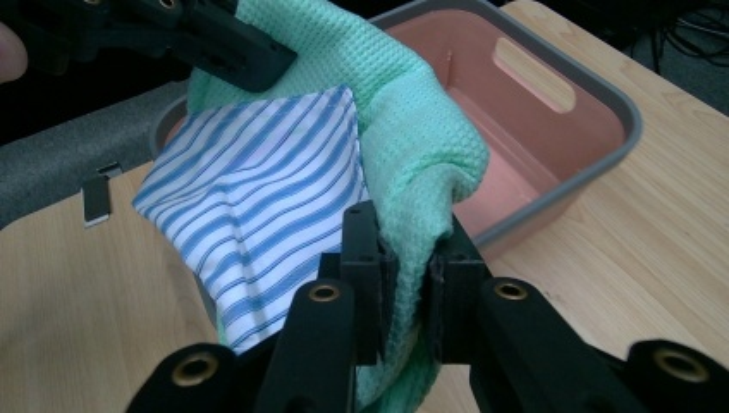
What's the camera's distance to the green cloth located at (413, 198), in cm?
Approx. 8.8 centimetres
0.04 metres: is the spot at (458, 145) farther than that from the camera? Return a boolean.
True
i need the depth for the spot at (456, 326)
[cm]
Approx. 7.4 centimetres
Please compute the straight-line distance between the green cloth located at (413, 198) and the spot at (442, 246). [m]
Approx. 0.014 metres
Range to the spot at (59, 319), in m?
Approx. 0.274 metres
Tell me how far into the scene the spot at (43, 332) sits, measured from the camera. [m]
Approx. 0.269 metres
